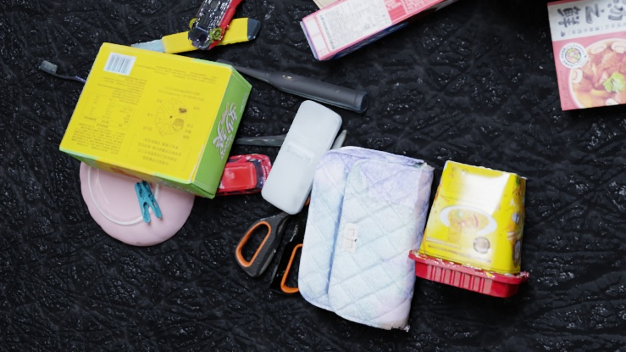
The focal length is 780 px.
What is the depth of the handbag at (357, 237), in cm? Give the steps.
Edge pixels: (381, 151), (350, 321)
Actual span across the view ≈ 19.9 cm
Apparent span = √((381 - 350)² + (321 - 151)²) = 173 px
Depth = focal length × actual span / apparent span = 780 × 19.9 / 173 = 89.7 cm
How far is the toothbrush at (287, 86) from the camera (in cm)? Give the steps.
Edge pixels: (219, 62), (368, 99)
Actual span across the view ≈ 19.0 cm
Apparent span = √((368 - 219)² + (99 - 62)²) = 154 px
Depth = focal length × actual span / apparent span = 780 × 19.0 / 154 = 96.2 cm
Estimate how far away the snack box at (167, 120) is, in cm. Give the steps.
Edge pixels: (80, 94), (235, 136)
Actual span across the view ≈ 20.6 cm
Apparent span = √((235 - 80)² + (136 - 94)²) = 161 px
Depth = focal length × actual span / apparent span = 780 × 20.6 / 161 = 99.8 cm
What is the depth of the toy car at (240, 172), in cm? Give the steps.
Edge pixels: (216, 195), (268, 157)
Actual span across the view ≈ 8.3 cm
Apparent span = √((268 - 216)² + (195 - 157)²) = 64 px
Depth = focal length × actual span / apparent span = 780 × 8.3 / 64 = 101.2 cm
